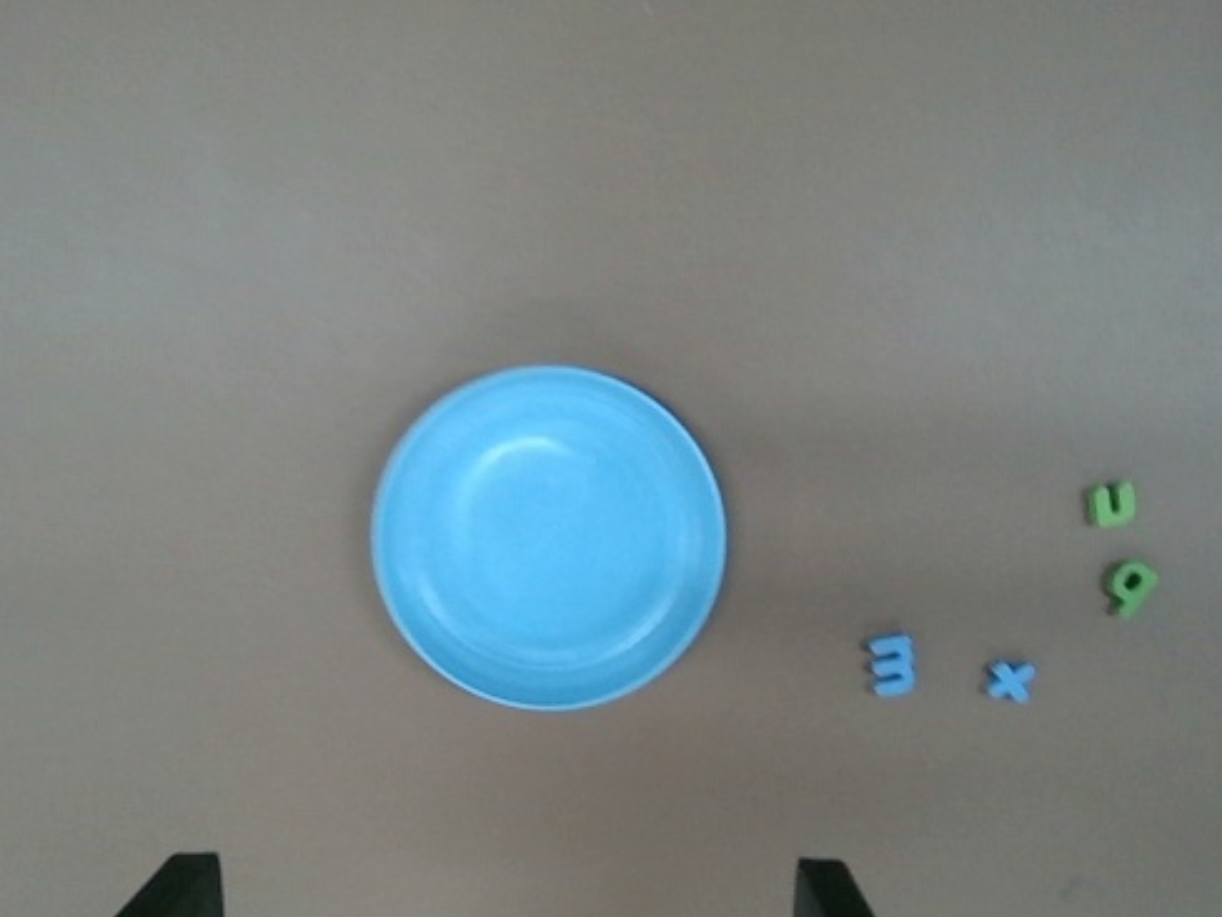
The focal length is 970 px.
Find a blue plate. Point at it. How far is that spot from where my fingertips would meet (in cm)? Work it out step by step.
Where the fingertips would meet: at (508, 914), depth ≈ 16.4 cm
Blue plate: at (549, 539), depth ≈ 57.3 cm
Ahead = object depth - fingertip depth = 57.3 - 16.4 = 40.9 cm
Right of the fingertips ≈ -0.1 cm
Down from the fingertips ≈ -6.6 cm
Total distance = sqrt(ahead^2 + right^2 + down^2) = sqrt(40.9^2 + (-0.1)^2 + (-6.6)^2) = 41.4 cm
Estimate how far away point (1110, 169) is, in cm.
54.3
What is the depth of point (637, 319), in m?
0.554
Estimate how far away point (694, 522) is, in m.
0.563
